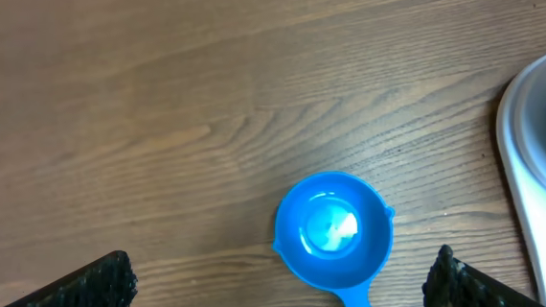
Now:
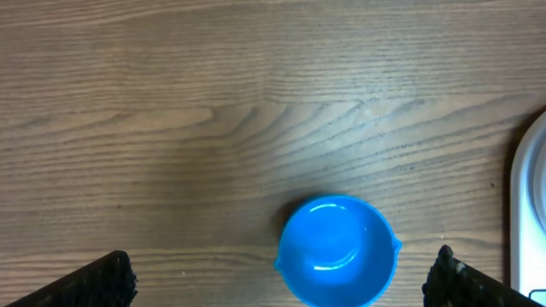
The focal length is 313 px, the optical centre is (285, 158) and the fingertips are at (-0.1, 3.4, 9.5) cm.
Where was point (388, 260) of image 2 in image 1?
[384, 230]
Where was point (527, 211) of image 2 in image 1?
[521, 172]
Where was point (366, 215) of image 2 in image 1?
[356, 189]
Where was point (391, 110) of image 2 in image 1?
[369, 102]
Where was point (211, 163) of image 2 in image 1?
[212, 172]
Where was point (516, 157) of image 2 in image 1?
[498, 125]
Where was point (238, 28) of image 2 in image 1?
[227, 57]
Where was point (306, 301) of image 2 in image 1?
[308, 280]
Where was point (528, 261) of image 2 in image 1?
[538, 223]
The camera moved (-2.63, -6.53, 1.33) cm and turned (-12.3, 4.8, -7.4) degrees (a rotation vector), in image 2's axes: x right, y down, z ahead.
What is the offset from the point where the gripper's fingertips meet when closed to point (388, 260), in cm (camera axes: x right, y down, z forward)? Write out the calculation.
Same point in image 1: (384, 230)
Lens distortion: small
Without the rotation = (384, 230) rotated by (12.3, -4.8, 7.4) degrees = (348, 171)
Disparity in y = 171 - 260 = -89 px
Pixels from centre = 171 - 158 = 13 px
Depth = (focal length * move down - pixels from centre * move ahead) / disparity = (313 * (-6.53) - 13 * 1.33) / (-89) = (-2043.89 - 17.29) / (-89) = -2061.18 / (-89) = 23.2 cm
Right of the camera = (x - centre x) * depth / focal length = (388 - 285) * 23.2 / 313 = 7.6 cm
Down from the camera = (y - centre y) * depth / focal length = (260 - 158) * 23.2 / 313 = 7.6 cm
Offset = (right, down, depth) - fingertips = (7.6, 7.6, 23.2) - (-0.1, 3.4, 9.5) = (7.7, 4.2, 13.7) cm
If I closed now, would that point be between the fingertips? no
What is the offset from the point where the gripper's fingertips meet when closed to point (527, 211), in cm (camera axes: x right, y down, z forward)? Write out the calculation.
Same point in image 1: (521, 172)
Lens distortion: small
Without the rotation = (521, 172) rotated by (12.3, -4.8, 7.4) degrees = (484, 133)
Disparity in y = 133 - 211 = -78 px
Pixels from centre = 133 - 158 = -25 px
Depth = (focal length * move down - pixels from centre * move ahead) / disparity = (313 * (-6.53) - (-25) * 1.33) / (-78) = (-2043.89 - (-33.25)) / (-78) = -2010.64 / (-78) = 25.8 cm
Right of the camera ≈ 20.2 cm
Down from the camera ≈ 4.4 cm
Offset = (right, down, depth) - fingertips = (20.2, 4.4, 25.8) - (-0.1, 3.4, 9.5) = (20.3, 1.0, 16.3) cm
If I closed now, would that point be between the fingertips? no
